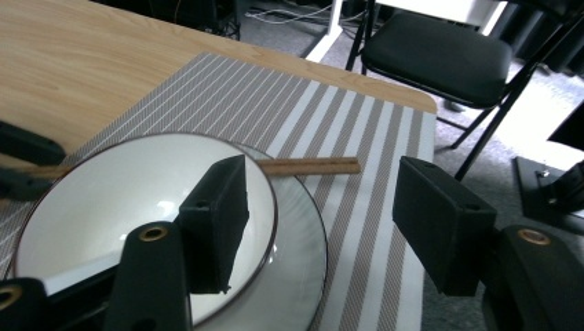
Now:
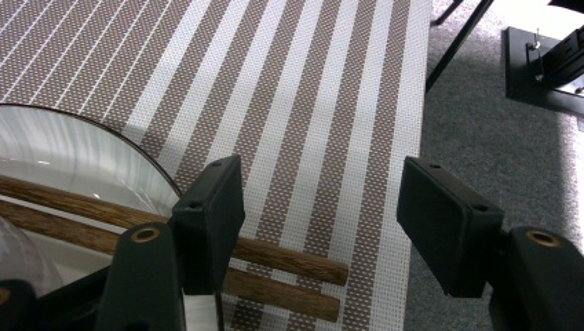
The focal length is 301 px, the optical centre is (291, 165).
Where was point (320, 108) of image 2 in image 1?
[369, 167]
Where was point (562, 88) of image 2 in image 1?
[579, 214]
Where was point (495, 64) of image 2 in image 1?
[508, 185]
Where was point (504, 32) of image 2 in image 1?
[514, 160]
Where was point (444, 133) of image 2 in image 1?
hidden
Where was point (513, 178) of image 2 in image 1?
hidden
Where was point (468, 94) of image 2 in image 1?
hidden
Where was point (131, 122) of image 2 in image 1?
hidden
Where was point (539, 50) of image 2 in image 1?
[548, 178]
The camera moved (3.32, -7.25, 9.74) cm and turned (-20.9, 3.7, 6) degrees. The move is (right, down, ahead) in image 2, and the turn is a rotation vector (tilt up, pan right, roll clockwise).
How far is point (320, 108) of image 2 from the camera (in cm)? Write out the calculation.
Same point in image 1: (369, 167)
Lens distortion: small
Without the rotation = (369, 167) rotated by (20.9, -3.7, -6) degrees = (347, 45)
Parallax in y = 45 - 108 = -63 px
Pixels from centre = 45 - 165 = -120 px
Depth = (focal length * move down - pixels from centre * move ahead) / parallax = (301 * (-7.25) - (-120) * 9.74) / (-63) = (-2182.25 - (-1168.8)) / (-63) = -1013.45 / (-63) = 16.1 cm
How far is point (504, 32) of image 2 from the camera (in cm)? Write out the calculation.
Same point in image 1: (514, 160)
Lens distortion: small
Without the rotation = (514, 160) rotated by (20.9, -3.7, -6) degrees = (496, 23)
Parallax in y = 23 - 32 = -9 px, too small to triangulate
Depth ~ 110.1 cm
